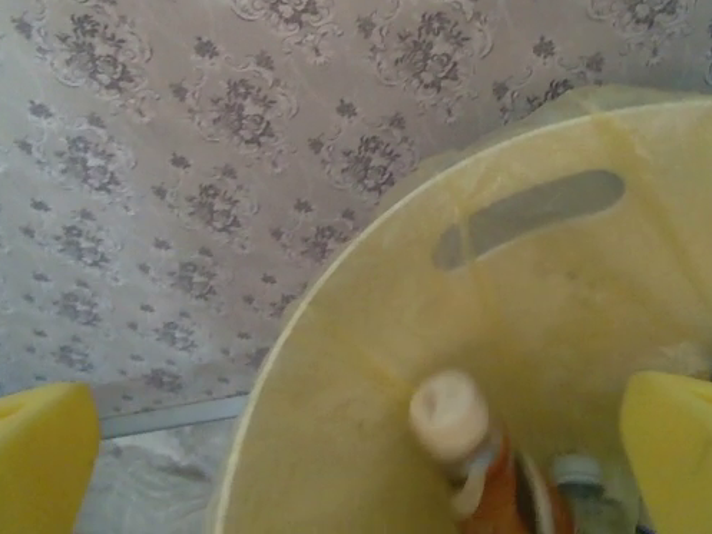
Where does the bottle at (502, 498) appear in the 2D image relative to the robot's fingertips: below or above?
Below
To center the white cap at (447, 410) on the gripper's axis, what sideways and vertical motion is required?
4.1cm right / 12.1cm down
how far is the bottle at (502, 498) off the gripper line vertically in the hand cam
16.8cm down
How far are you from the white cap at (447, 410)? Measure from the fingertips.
17.1cm
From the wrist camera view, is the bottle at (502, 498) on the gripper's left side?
No
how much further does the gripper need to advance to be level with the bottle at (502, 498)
10.4cm
